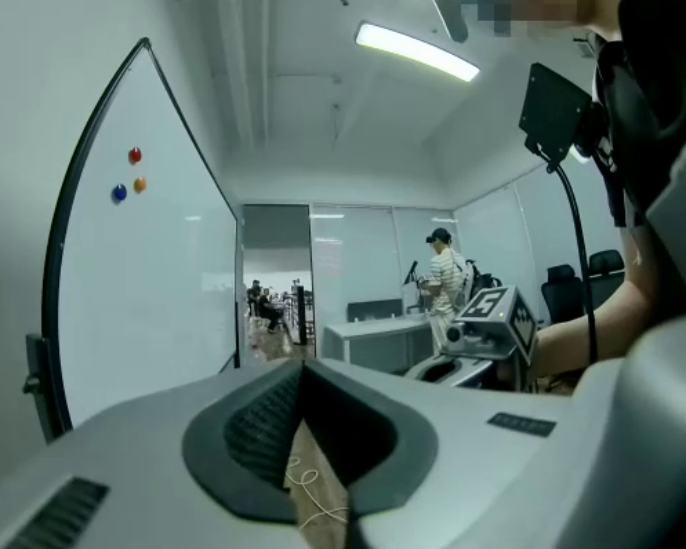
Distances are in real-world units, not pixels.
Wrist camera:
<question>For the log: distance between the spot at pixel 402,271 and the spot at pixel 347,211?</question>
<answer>3.6 feet</answer>
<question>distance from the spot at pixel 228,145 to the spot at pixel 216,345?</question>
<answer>8.8 feet</answer>
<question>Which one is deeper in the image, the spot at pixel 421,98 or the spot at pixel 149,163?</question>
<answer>the spot at pixel 421,98</answer>
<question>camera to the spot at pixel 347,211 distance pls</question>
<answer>8.7 feet</answer>
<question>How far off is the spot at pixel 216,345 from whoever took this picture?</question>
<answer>2.7 feet</answer>
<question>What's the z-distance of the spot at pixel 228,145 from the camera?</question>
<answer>7.3 feet</answer>
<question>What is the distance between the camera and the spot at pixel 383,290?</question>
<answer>9.0 feet</answer>
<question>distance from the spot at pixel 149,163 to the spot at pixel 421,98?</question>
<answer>10.4 feet</answer>
